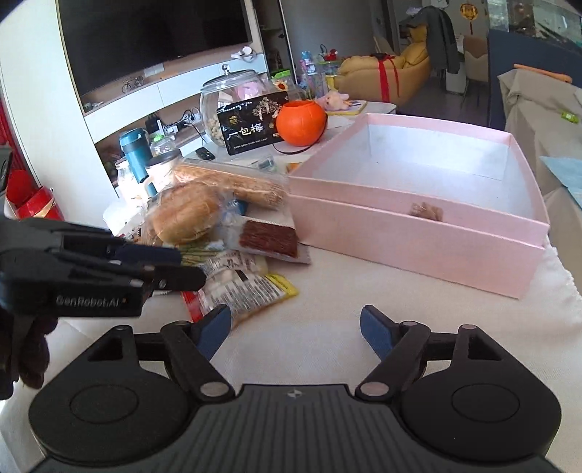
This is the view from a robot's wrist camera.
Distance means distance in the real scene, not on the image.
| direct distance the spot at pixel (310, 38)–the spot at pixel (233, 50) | 1.46 m |
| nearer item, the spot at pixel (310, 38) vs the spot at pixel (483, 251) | The spot at pixel (483, 251) |
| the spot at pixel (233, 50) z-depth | 1.92 m |
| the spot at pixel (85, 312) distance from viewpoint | 0.11 m |
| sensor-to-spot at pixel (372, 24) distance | 3.70 m |
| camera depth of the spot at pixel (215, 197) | 0.25 m |
